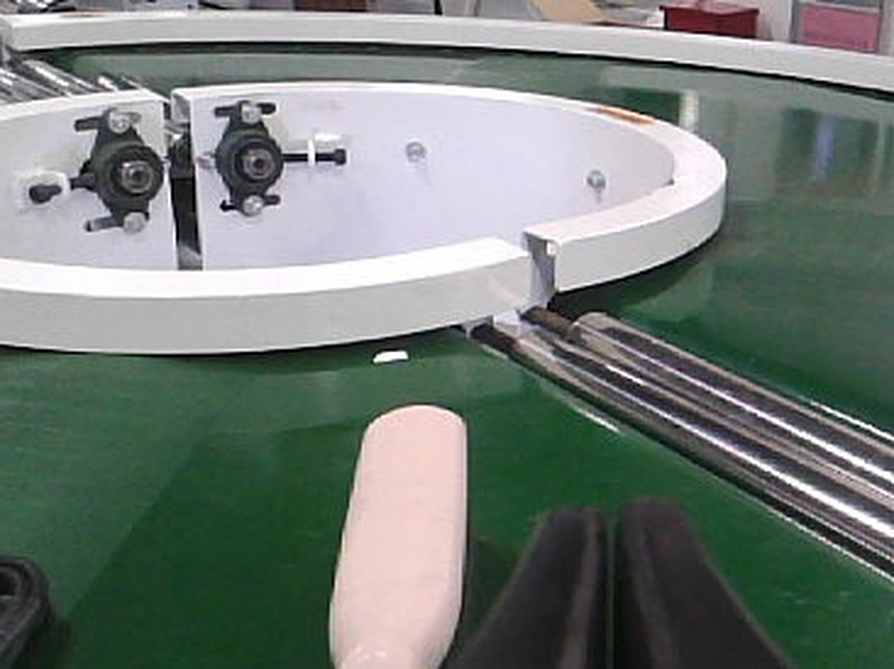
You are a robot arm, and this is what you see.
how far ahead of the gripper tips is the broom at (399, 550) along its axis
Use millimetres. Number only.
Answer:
206
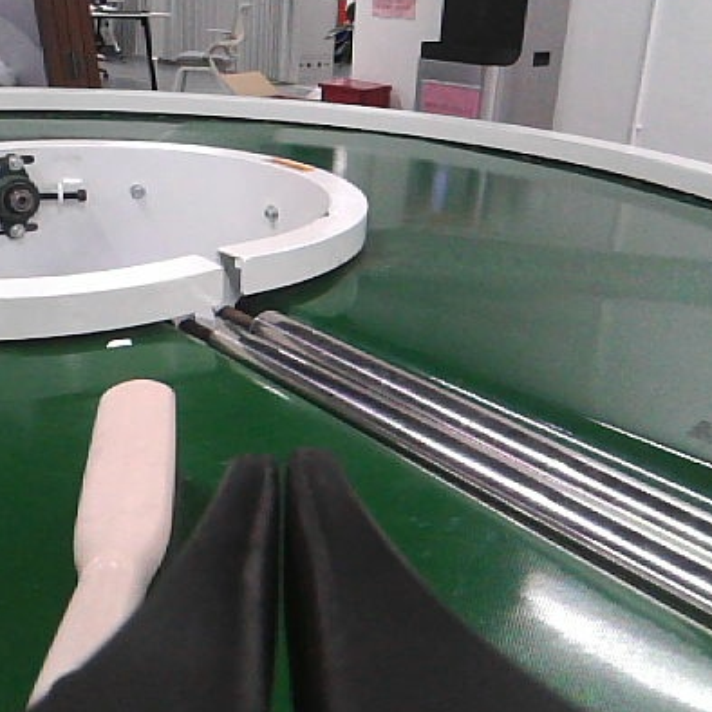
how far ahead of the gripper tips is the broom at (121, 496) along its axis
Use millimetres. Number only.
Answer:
200
